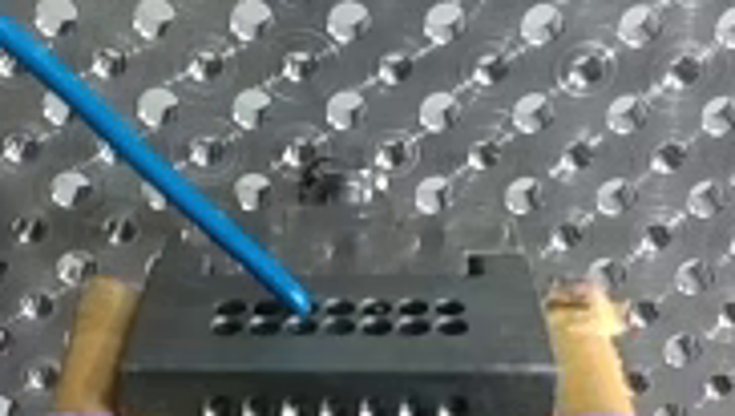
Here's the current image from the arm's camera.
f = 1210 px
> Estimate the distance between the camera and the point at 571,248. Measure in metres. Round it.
0.28
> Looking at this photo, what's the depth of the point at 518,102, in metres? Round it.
0.26
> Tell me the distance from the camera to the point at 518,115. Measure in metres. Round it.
0.26
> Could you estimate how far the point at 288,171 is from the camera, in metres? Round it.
0.26
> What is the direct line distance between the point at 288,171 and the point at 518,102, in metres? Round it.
0.05
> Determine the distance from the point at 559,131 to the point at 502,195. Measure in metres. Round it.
0.02
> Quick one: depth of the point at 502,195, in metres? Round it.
0.27
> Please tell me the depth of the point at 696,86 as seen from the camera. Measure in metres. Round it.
0.26
